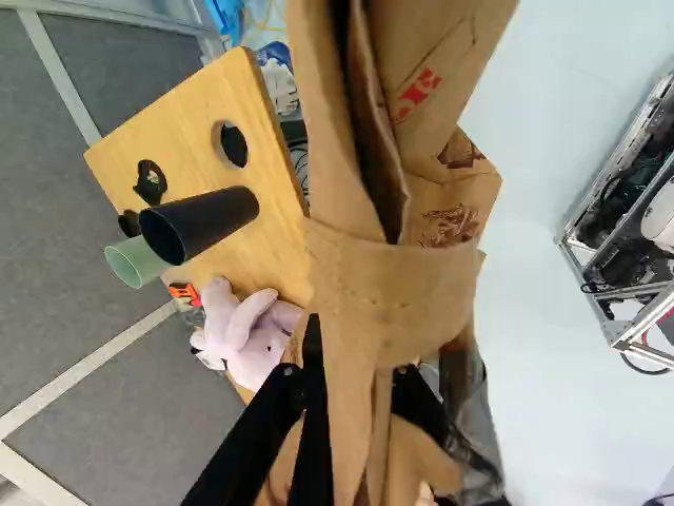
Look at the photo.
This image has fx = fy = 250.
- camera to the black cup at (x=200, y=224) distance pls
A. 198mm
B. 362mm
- B.
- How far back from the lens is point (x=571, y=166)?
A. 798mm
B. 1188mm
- A.
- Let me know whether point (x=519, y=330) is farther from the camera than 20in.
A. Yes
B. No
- A.
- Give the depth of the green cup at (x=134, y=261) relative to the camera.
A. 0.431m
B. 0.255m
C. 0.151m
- A.
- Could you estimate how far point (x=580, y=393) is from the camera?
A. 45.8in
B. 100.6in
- A.
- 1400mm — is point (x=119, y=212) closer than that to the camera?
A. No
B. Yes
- B.
